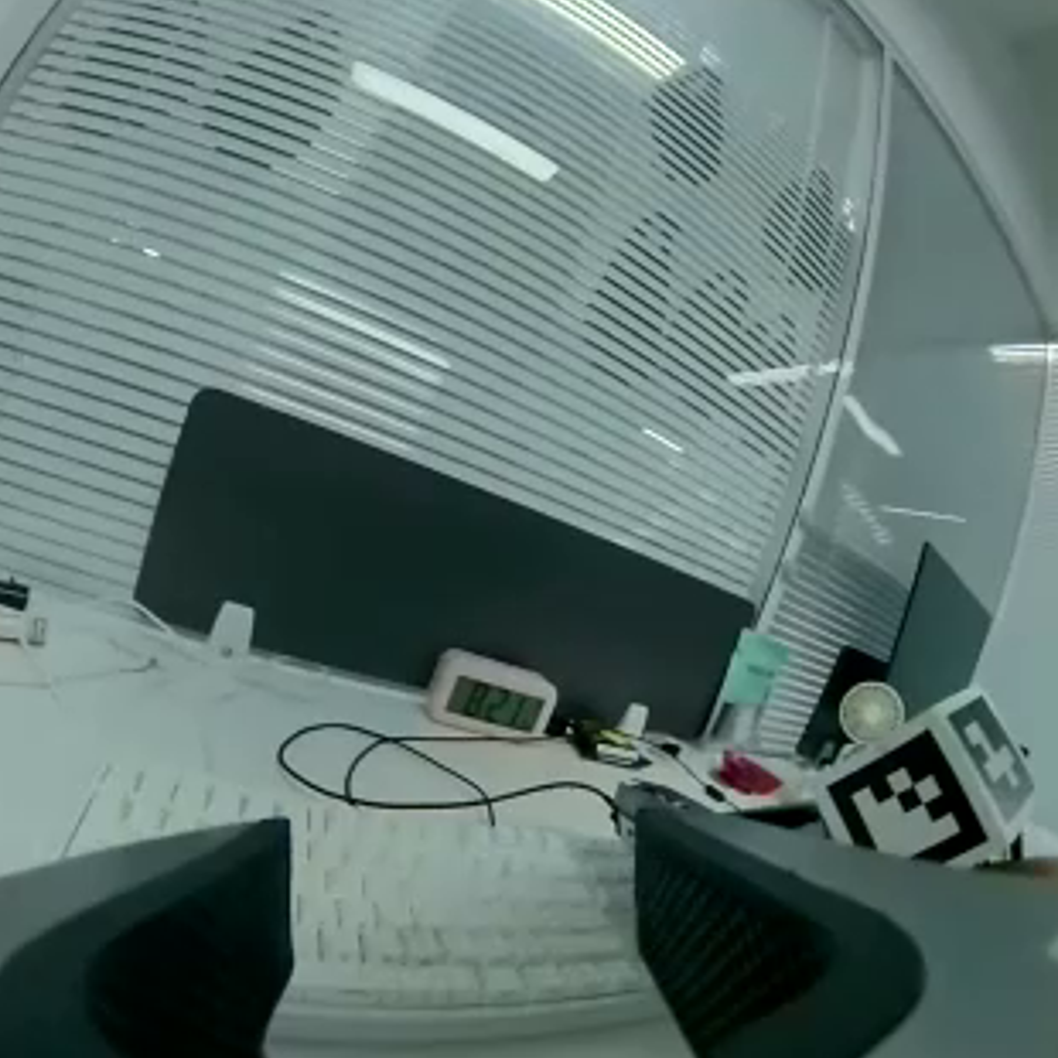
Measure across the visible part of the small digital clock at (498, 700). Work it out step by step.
Real span ≈ 13.6 cm
Edge pixels: (434, 681), (549, 716)
Span in pixels = √((549 − 434)² + (716 − 681)²) = 120 px
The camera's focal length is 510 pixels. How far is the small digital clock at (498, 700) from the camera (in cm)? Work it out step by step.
Distance from the camera = focal length × real span / span in pixels = 510 × 13.6 / 120 = 57.8 cm
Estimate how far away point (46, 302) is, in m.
0.398
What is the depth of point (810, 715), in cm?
89.7
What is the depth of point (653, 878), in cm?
8.6
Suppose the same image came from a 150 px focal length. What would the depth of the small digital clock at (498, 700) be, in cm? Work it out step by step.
Distance from the camera = focal length × real span / span in pixels = 150 × 13.6 / 120 = 17.0 cm
